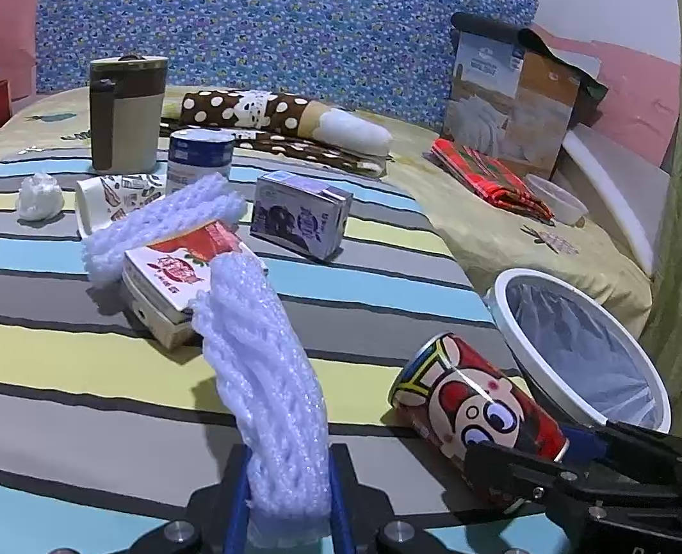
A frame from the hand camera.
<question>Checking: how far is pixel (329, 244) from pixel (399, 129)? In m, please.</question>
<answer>Around 1.246 meters</answer>
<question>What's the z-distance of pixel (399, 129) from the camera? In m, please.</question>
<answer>Around 1.408 meters</answer>
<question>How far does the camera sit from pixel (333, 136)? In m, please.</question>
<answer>Around 0.792 meters</answer>
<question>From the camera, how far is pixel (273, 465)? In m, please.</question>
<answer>Around 0.091 meters</answer>
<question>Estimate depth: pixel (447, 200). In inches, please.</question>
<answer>Around 32.6 inches</answer>
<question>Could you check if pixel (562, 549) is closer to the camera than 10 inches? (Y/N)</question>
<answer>Y</answer>
